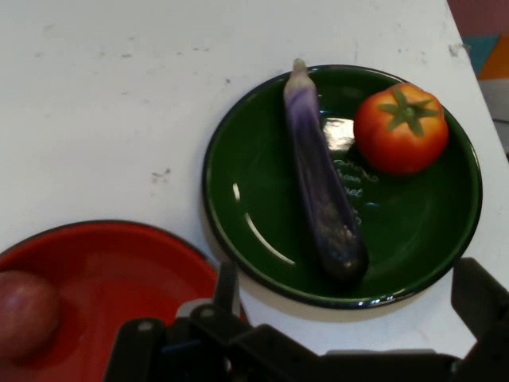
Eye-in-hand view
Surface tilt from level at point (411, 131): 15 deg
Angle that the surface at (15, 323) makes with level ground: 39 deg
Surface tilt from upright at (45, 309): 24 deg
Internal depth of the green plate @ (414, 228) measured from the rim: 32 millimeters
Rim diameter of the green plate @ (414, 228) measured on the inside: 212 millimeters
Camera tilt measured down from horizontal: 62 deg
